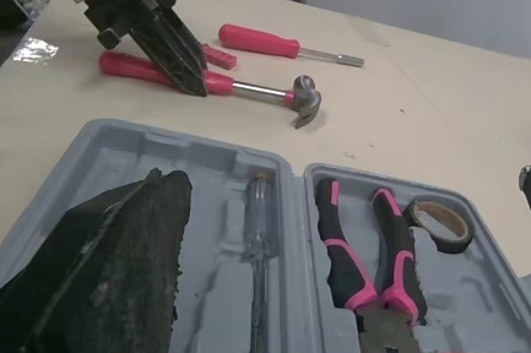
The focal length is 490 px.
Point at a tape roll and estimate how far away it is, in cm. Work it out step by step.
Position in the image: (443, 221)
Opposite edges: (412, 200), (466, 246)
Span in the image = √((466 - 412)² + (246 - 200)²) = 71 px
Actual span ≈ 4.5 cm
Distance = focal length × actual span / span in the image = 490 × 4.5 / 71 = 31.1 cm
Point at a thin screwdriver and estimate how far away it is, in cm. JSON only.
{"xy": [255, 254], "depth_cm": 23.6}
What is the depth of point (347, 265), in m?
0.241
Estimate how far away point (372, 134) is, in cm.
42.7
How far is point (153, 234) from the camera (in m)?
0.080
